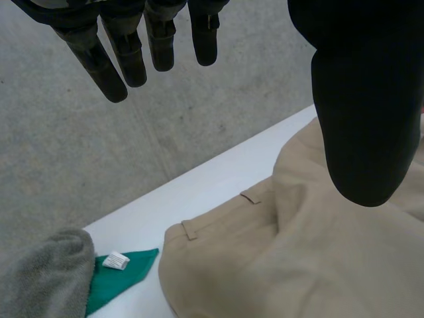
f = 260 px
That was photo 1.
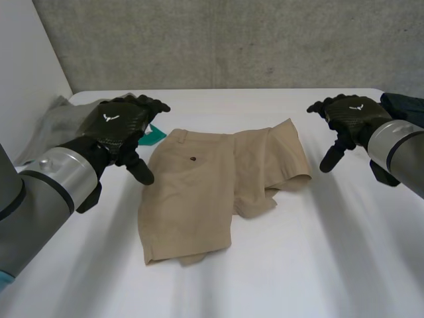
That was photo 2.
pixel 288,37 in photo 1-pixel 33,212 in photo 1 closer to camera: pixel 33,212 in photo 1
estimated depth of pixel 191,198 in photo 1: 59 centimeters
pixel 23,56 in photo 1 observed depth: 56 centimeters
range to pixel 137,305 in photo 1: 34 centimeters
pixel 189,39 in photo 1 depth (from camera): 72 centimeters
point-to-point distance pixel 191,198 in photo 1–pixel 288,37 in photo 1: 65 centimeters
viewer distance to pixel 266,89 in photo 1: 86 centimeters
